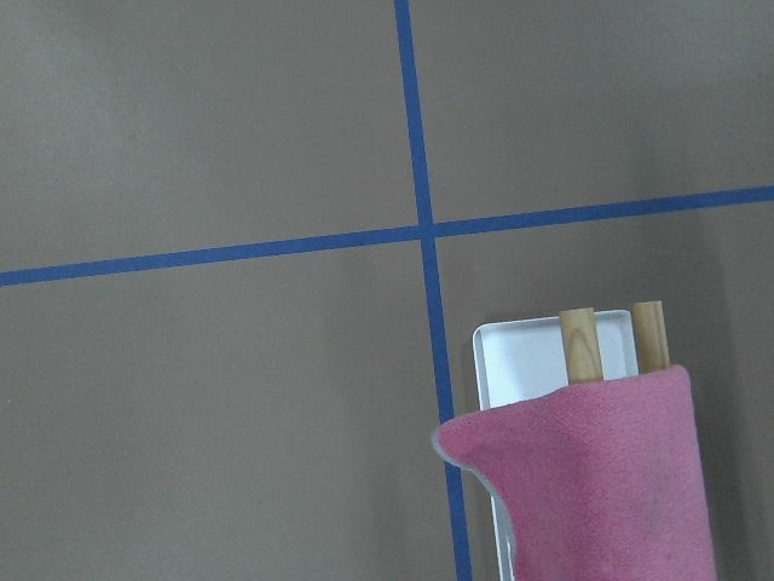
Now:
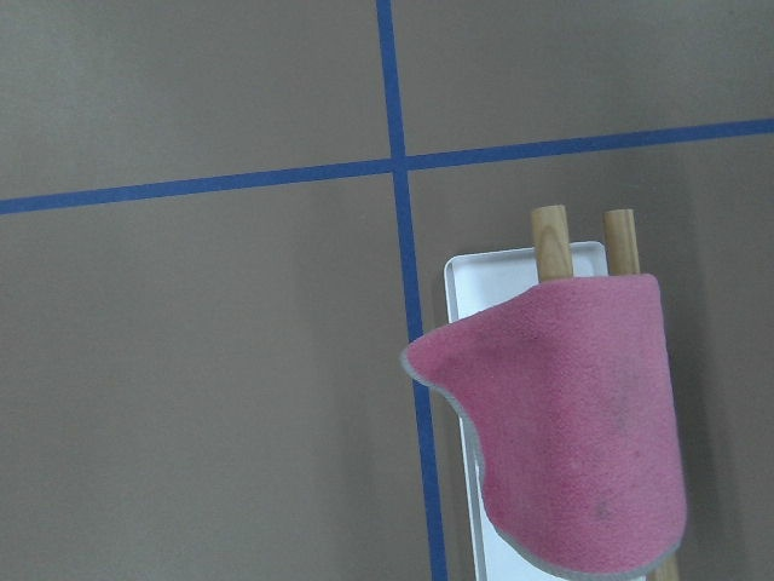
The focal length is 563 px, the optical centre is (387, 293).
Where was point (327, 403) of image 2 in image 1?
[357, 468]
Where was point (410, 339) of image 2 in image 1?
[440, 408]
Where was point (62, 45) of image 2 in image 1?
[101, 116]
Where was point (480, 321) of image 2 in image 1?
[510, 416]
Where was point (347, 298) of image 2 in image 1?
[377, 364]
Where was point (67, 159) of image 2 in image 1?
[106, 227]
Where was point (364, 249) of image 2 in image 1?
[394, 315]
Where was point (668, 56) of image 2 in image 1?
[696, 120]
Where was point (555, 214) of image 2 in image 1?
[584, 318]
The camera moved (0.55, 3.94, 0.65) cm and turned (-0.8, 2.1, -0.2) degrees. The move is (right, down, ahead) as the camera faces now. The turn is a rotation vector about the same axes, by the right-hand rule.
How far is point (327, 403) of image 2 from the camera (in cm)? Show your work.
In image 1: (357, 468)
Lens distortion: small
Without the rotation = (357, 468) rotated by (0.8, -2.1, 0.2) degrees = (336, 460)
Parallax in y = 460 - 403 = 57 px
Pixels from centre = 460 - 293 = 167 px
Depth = (focal length * move down - pixels from centre * move ahead) / parallax = (563 * 3.94 - 167 * 0.65) / 57 = (2218.22 - 108.55) / 57 = 2109.67 / 57 = 37.0 cm
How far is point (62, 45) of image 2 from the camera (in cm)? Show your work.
In image 1: (101, 116)
Lens distortion: small
Without the rotation = (101, 116) rotated by (0.8, -2.1, 0.2) degrees = (74, 103)
Parallax in y = 103 - 45 = 58 px
Pixels from centre = 103 - 293 = -190 px
Depth = (focal length * move down - pixels from centre * move ahead) / parallax = (563 * 3.94 - (-190) * 0.65) / 58 = (2218.22 - (-123.5)) / 58 = 2341.72 / 58 = 40.4 cm
